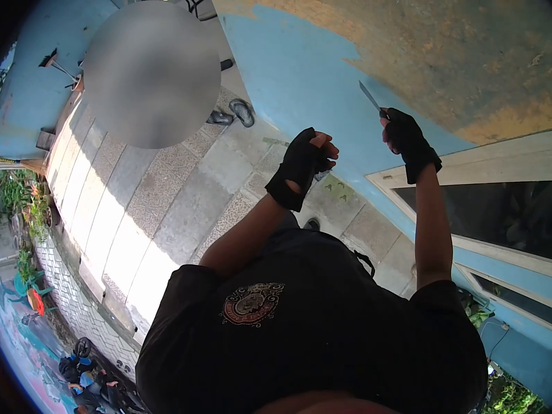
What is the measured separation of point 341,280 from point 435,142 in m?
0.540

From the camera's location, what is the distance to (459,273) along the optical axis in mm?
1104

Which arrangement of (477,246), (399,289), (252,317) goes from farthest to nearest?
(399,289)
(477,246)
(252,317)

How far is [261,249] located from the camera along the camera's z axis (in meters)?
0.432

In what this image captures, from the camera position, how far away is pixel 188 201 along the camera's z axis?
1.579 meters

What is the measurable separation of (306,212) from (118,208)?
168.9cm

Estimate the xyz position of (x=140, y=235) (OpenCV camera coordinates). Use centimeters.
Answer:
(-118.6, 25.1, 157.2)

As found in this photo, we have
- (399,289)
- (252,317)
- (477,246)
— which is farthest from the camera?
(399,289)

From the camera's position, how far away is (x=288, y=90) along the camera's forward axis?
77.7cm

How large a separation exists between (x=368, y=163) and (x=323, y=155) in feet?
1.985

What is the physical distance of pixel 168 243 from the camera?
1582mm

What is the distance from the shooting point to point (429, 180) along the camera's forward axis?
33.0cm

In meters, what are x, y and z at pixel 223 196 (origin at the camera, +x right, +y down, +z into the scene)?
(-0.388, -0.077, 1.551)

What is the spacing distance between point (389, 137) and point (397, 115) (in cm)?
5.4

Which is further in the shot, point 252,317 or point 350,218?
point 350,218

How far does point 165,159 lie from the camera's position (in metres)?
1.559

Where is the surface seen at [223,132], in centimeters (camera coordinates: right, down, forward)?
(-42.0, -57.7, 154.7)

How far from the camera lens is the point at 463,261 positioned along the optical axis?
90.5 cm

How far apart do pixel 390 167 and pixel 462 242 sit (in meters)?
0.525

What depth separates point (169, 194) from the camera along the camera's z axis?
1.578 metres

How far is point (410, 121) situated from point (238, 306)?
447mm
